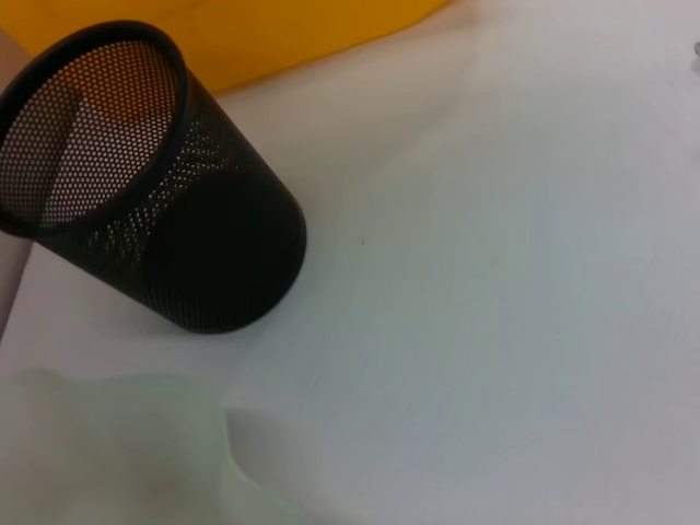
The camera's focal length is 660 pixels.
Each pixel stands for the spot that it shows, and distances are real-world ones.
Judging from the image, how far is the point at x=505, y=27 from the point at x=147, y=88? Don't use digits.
Sixteen centimetres
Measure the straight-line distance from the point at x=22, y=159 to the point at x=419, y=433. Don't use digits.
Eighteen centimetres
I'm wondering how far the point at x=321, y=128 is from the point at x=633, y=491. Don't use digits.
Twenty centimetres
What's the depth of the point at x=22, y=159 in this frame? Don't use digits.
Twenty-four centimetres
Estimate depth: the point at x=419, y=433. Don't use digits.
Twenty-four centimetres
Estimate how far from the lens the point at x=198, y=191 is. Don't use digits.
Twenty-two centimetres
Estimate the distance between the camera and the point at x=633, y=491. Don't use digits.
Twenty-one centimetres
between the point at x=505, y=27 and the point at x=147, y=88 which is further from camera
The point at x=505, y=27
